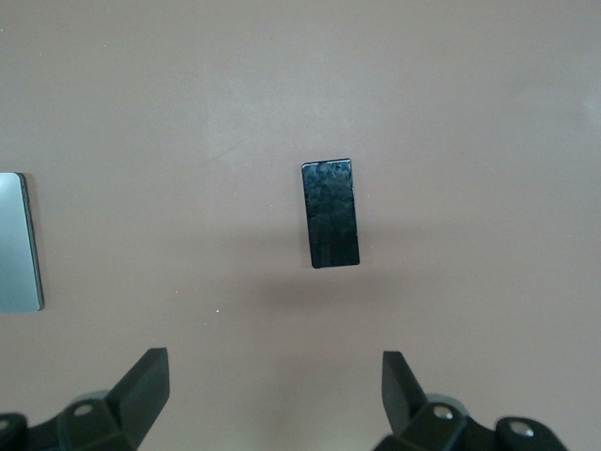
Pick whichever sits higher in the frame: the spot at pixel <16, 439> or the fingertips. The fingertips are higher in the frame.
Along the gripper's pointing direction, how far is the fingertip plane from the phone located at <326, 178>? Looks like 373 mm.
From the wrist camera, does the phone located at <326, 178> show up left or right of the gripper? The phone located at <326, 178>? right.
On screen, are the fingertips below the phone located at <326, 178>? Yes.
